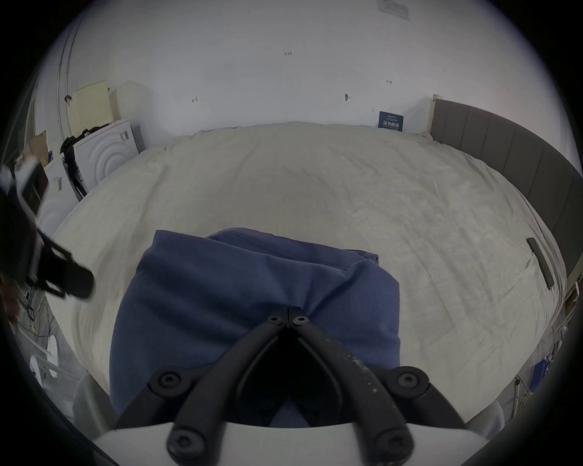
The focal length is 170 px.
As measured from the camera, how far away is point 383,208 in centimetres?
21.6

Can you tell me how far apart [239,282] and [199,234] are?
0.113 metres

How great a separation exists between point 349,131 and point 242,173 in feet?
1.855

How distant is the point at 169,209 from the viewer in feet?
0.760

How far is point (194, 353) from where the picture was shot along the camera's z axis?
8.1cm

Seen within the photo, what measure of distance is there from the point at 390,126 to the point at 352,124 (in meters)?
0.266

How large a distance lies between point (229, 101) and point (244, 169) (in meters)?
0.924

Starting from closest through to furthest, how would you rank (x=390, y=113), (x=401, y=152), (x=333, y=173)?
(x=333, y=173) → (x=401, y=152) → (x=390, y=113)

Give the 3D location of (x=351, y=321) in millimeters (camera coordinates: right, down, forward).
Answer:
(37, 54, 94)

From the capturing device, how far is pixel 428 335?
96 mm

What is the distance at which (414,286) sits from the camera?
0.132 m

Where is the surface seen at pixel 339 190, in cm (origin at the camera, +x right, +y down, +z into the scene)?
(7.3, -6.6, 25.0)

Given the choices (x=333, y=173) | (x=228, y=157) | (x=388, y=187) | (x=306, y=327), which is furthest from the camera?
(x=228, y=157)

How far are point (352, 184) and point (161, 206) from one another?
328 millimetres

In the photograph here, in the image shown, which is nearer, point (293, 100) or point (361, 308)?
point (361, 308)

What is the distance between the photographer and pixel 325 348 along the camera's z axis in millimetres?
62

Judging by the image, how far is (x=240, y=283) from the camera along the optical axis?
10.8 centimetres

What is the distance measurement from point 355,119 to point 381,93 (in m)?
0.253

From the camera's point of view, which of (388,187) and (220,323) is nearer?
(220,323)

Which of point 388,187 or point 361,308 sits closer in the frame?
point 361,308

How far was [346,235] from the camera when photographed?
18.3cm

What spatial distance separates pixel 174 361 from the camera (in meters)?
0.074

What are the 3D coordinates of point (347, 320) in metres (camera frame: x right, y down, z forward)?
(0.034, 0.054, 0.094)
